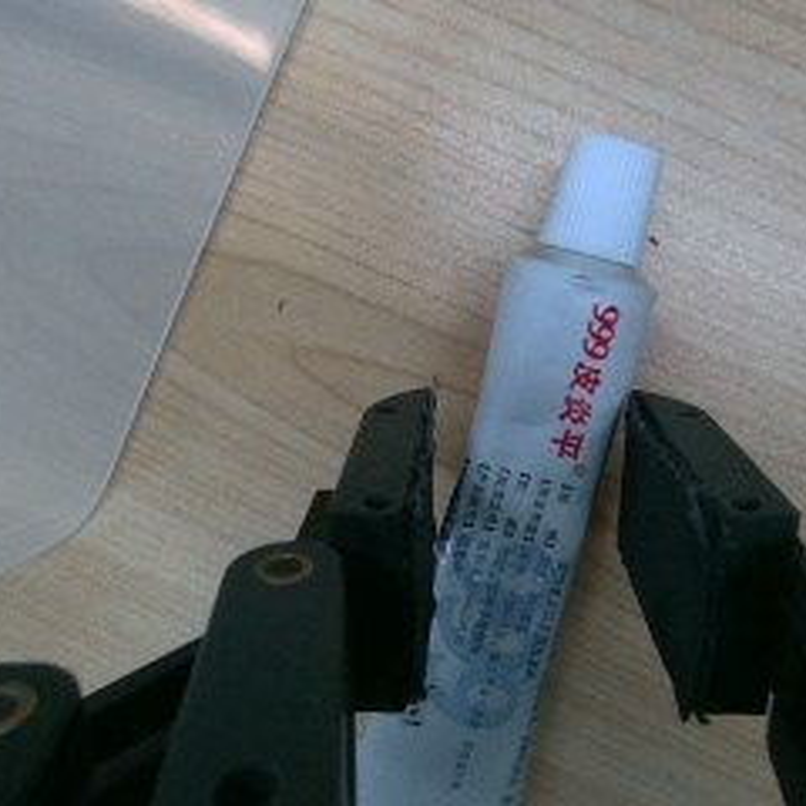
Given a maximum jaw aperture of 0.022 metres, is the white cap at 602,209 too wide to be grasped between the jaws? Write 1 for yes and 0 for no.
=> 0
Someone wants to drag the white cap at 602,209 to the small white tube. Do they drag it right or left in the picture?
=> left
which way does the white cap at 602,209 move in the image to get to the small white tube, up or down?
=> down
